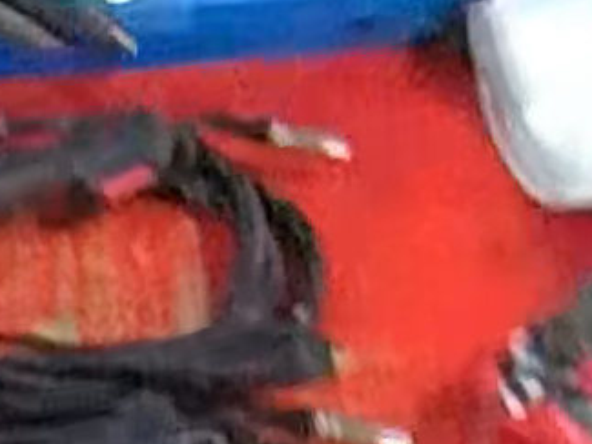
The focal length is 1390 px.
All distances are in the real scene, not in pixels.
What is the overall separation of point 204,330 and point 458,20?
1.164ft

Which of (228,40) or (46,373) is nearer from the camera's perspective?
(46,373)

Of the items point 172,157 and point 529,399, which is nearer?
point 529,399

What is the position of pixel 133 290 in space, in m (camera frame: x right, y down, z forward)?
(-0.098, 0.041, 0.839)

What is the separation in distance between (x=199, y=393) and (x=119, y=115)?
242 millimetres

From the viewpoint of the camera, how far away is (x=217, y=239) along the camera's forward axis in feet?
2.859

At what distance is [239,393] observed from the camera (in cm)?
74.3

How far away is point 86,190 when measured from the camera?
2.906ft

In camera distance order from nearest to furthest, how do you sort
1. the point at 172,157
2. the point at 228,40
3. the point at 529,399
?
the point at 529,399
the point at 172,157
the point at 228,40

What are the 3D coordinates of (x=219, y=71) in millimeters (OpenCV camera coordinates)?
(-56, -109, 1004)

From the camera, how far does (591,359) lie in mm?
730

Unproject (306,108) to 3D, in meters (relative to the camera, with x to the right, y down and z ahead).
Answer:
(0.008, -0.080, 0.975)

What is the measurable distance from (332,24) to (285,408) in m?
0.369

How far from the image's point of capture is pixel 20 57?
0.949 metres

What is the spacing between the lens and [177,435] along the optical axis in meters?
0.727

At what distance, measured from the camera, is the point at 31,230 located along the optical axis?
2.852ft

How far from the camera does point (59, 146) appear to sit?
89.2 centimetres

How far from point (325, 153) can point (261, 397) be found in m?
0.231

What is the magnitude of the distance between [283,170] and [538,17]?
0.248 meters

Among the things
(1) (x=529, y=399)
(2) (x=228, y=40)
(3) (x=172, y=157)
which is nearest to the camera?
(1) (x=529, y=399)

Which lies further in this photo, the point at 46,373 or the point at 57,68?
the point at 57,68

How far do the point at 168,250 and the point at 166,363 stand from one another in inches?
4.45

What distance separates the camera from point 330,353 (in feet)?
2.479
